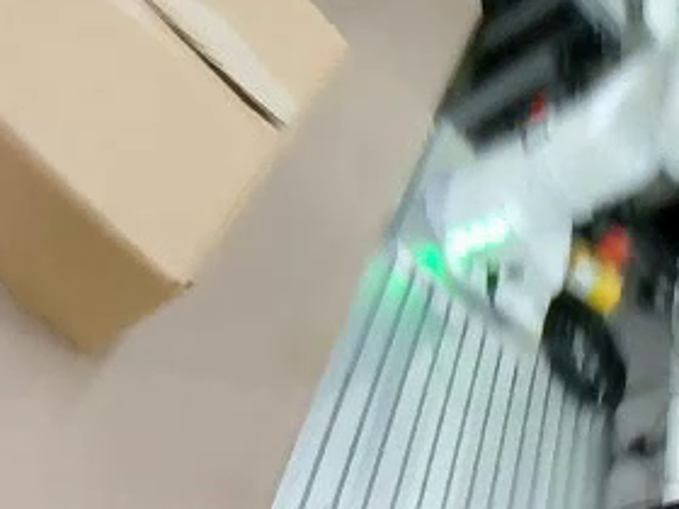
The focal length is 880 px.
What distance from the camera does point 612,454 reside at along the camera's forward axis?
1.078 meters

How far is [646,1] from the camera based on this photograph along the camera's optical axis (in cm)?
183.5

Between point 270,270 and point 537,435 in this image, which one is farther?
point 537,435

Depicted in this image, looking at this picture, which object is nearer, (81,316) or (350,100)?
(81,316)

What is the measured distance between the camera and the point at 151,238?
413mm

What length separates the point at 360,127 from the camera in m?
0.739

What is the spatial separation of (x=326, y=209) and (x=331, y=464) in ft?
0.766

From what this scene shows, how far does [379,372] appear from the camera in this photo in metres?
0.846

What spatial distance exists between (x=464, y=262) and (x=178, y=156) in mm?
569

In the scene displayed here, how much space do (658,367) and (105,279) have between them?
87.4 centimetres

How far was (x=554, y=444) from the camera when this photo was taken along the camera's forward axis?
0.998m

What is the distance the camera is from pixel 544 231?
0.929 metres

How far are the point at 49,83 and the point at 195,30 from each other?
0.350 ft

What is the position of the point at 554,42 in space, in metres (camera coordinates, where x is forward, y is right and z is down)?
(1.916, 0.478, -0.485)

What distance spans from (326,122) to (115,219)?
1.099 ft

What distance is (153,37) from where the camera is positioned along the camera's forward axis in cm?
46.2

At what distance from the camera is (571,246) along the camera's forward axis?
0.983 meters

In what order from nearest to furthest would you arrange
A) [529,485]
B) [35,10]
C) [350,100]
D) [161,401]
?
[35,10] < [161,401] < [350,100] < [529,485]

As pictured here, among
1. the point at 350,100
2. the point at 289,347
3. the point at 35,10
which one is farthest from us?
the point at 350,100

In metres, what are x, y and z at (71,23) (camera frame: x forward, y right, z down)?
(0.424, -0.139, -0.115)

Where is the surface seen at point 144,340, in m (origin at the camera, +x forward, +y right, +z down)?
(0.510, -0.116, 0.050)

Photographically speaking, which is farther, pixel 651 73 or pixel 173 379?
pixel 651 73

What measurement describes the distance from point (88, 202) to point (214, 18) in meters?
0.156
